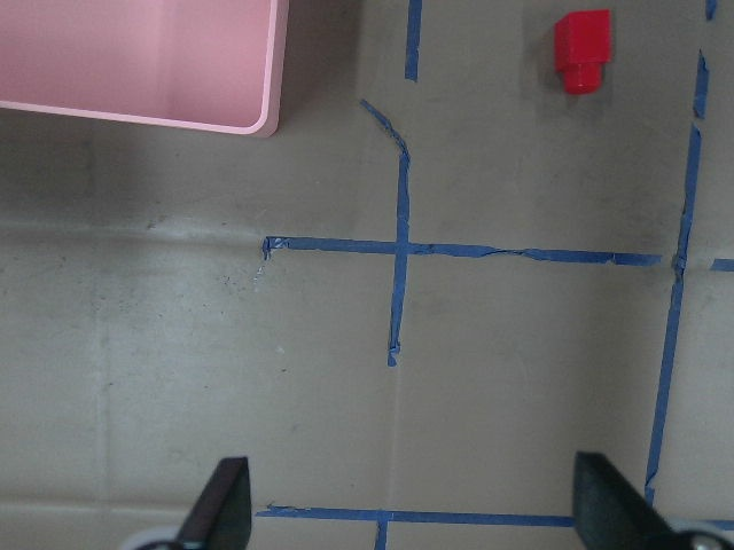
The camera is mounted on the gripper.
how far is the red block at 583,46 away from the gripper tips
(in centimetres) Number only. 35.9
